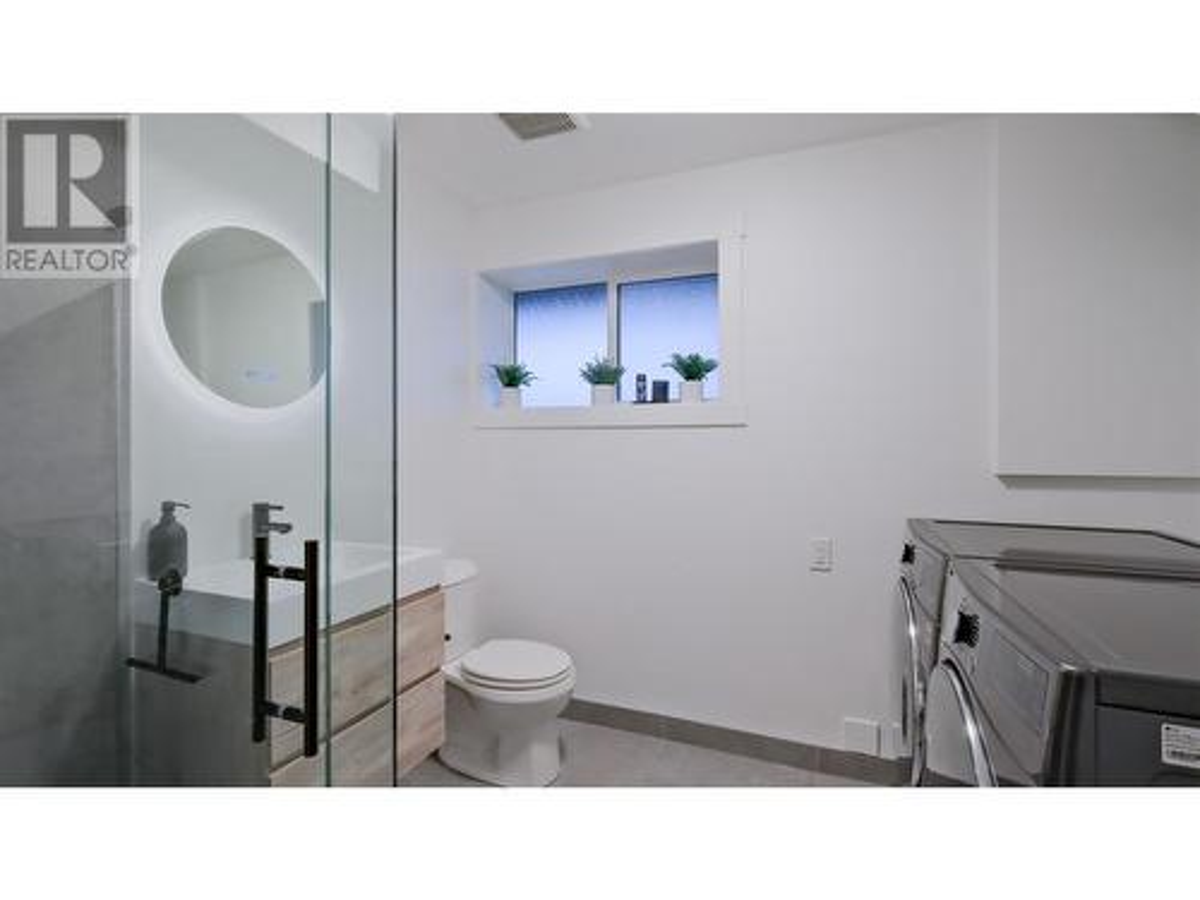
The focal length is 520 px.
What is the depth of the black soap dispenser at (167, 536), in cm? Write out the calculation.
Edge pixels: (165, 500), (165, 577)
True size ~ 18.9 cm
Size in the image = 577 - 500 = 77 px
Depth = focal length * true size / size in the image = 520 * 18.9 / 77 = 127.6 cm
